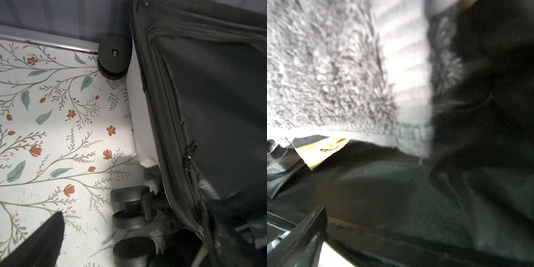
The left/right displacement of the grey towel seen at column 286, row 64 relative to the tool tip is 0.043 m to the left.
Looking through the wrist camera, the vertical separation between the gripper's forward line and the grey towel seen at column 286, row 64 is 0.082 m up.
